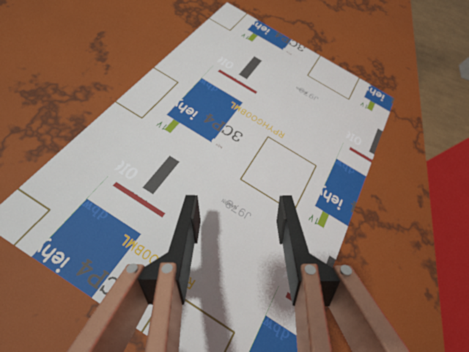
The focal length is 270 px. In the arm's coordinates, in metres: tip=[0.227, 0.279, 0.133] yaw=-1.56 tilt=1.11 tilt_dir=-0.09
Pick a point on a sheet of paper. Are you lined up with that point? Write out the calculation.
Sheet of paper: at (222, 147)
Going straight down, the gripper lands at: (228, 223)
Gap right in the picture ≈ -0.006 m
Gap up in the picture ≈ 0.063 m
Picture right, in the arm's axes = (cos(yaw), sin(yaw)) = (cos(-1.56), sin(-1.56)) = (0.011, -1.000)
Picture up, in the arm's axes = (-sin(yaw), cos(yaw)) = (1.000, 0.011)
Move = gap right * picture right + gap up * picture up = -0.006 * (0.011, -1.000) + 0.063 * (1.000, 0.011) = (0.063, 0.007) m
Target = tip + move = (0.227, 0.279) + (0.063, 0.007) = (0.290, 0.286) m
Distance to move = sqrt(0.063^2 + 0.007^2) = 0.063 m
Lined up (within 0.02 m)? 0.063 >= 0.02, so no
